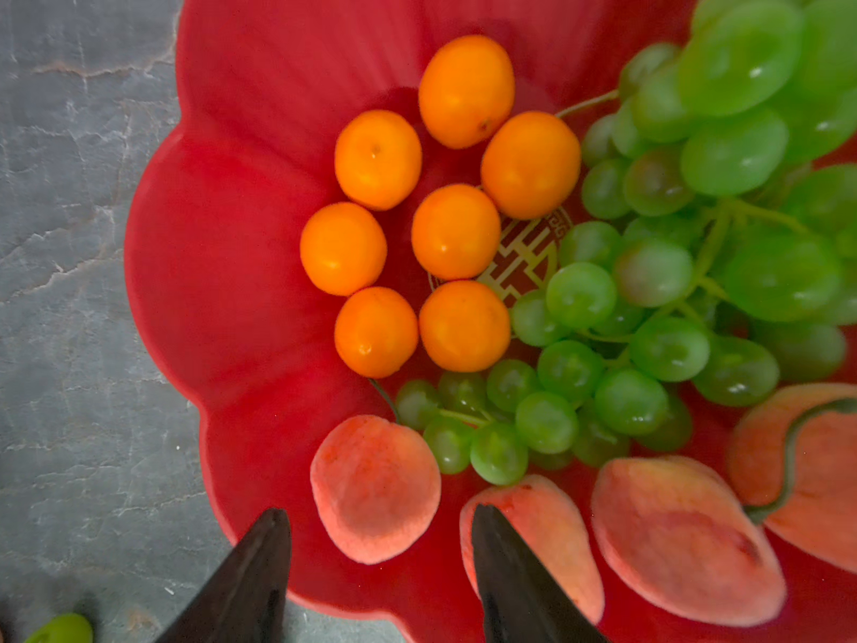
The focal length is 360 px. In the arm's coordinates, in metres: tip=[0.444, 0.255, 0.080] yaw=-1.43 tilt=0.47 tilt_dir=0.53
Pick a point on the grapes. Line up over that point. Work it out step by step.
Grapes: at (656, 278)
Where the gripper would land: (384, 499)
Gap right in the image: about 0.074 m
Gap up in the image: about 0.060 m
Image right, in the arm's axes = (cos(yaw), sin(yaw)) = (cos(-1.43), sin(-1.43)) = (0.140, -0.990)
Image up, in the arm's axes = (-sin(yaw), cos(yaw)) = (0.990, 0.140)
Move = gap right * image right + gap up * image up = 0.074 * (0.140, -0.990) + 0.060 * (0.990, 0.140) = (0.070, -0.065) m
New position = tip + move = (0.444, 0.255) + (0.070, -0.065) = (0.514, 0.190) m
Distance to move = sqrt(0.070^2 + (-0.065)^2) = 0.096 m
Lined up to begin with (within 0.02 m)? 0.096 >= 0.02, so no
